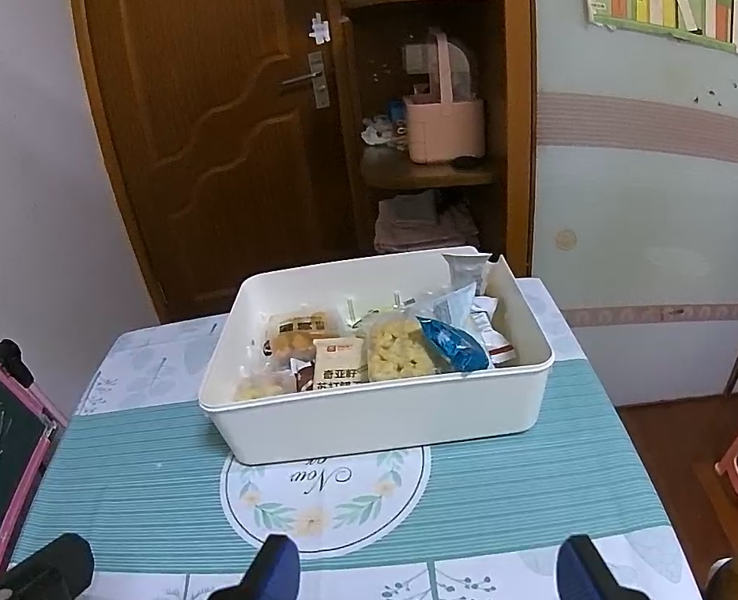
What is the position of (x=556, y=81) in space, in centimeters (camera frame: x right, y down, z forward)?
(34.6, -45.3, 84.2)

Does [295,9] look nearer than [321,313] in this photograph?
No

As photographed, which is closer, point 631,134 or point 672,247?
point 631,134

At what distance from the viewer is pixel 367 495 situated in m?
0.388

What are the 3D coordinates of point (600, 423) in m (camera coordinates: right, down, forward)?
(0.225, 0.113, 0.419)

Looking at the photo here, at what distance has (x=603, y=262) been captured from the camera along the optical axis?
3.424 feet

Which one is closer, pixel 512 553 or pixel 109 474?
pixel 512 553

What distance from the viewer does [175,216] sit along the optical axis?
1659mm

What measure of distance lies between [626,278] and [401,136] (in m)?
0.712

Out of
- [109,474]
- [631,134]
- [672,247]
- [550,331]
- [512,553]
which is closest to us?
[512,553]

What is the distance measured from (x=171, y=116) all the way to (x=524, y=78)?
1168 mm

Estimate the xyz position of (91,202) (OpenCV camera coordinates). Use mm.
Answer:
(-939, -381, 1436)

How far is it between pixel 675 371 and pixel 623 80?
2.810 feet

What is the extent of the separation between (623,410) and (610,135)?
81.8 cm

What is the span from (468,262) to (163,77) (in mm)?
1410

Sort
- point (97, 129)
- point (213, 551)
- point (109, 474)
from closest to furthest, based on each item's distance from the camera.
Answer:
point (213, 551), point (109, 474), point (97, 129)

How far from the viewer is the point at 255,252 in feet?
5.699

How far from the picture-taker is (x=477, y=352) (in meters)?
0.392

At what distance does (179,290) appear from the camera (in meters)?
1.812

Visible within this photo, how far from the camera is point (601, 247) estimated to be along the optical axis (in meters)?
1.023

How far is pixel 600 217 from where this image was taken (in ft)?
3.233

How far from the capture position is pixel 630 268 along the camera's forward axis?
3.436 ft

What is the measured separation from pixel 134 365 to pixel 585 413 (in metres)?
0.587
